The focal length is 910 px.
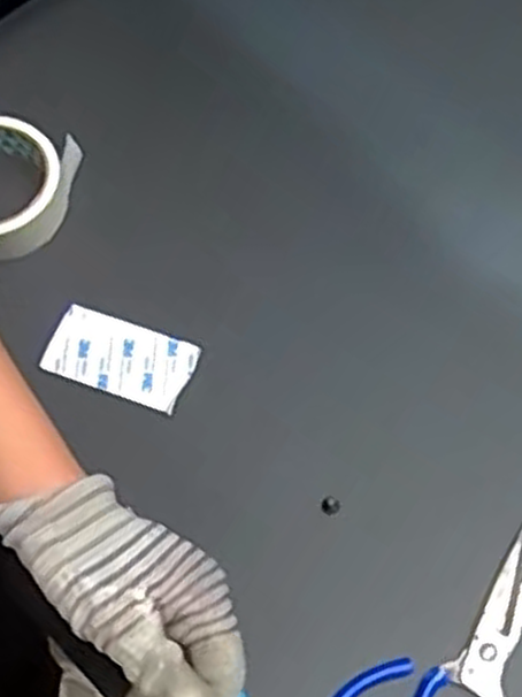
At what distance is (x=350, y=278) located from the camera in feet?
2.355

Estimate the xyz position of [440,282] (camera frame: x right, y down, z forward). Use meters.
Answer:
(0.134, -0.049, 0.682)

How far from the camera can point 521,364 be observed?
25.78 inches

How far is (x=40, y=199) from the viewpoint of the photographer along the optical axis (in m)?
0.587

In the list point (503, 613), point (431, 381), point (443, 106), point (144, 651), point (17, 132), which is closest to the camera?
point (144, 651)

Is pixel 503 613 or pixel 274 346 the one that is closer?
pixel 503 613

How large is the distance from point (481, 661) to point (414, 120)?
0.530 m

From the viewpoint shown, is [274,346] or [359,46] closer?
[274,346]

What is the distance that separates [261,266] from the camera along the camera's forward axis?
747 mm

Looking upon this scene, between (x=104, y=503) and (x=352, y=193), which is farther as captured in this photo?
(x=352, y=193)

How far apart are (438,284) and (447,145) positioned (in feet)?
0.725

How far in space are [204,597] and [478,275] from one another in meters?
0.383

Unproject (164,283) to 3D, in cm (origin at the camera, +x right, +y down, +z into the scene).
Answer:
(-8.0, -5.3, 76.4)

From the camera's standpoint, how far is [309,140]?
0.737 metres

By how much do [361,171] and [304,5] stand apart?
8.90 inches

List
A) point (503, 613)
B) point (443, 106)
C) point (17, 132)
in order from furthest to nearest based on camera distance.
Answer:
point (443, 106)
point (17, 132)
point (503, 613)

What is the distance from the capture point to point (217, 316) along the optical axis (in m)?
0.756

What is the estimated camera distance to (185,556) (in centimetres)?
38.7

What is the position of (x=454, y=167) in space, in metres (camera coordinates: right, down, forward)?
(0.177, -0.165, 0.848)

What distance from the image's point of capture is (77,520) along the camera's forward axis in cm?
38.0

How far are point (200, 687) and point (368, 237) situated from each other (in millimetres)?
423

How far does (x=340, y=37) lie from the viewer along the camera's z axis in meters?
0.852

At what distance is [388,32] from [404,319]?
1.033ft
